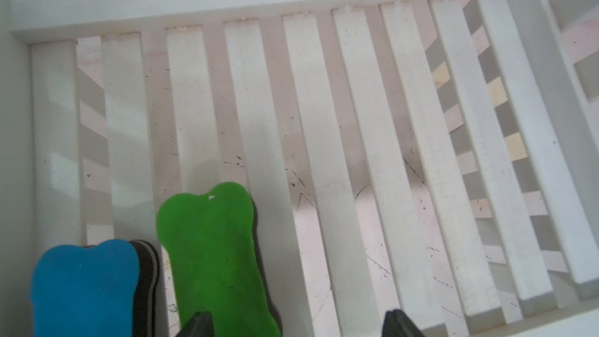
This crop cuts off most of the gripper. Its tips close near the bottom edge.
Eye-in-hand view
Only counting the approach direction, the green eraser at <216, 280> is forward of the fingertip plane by 14mm.
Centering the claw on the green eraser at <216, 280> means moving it 31mm left and 6mm up.
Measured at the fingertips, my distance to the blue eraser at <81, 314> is 79mm.
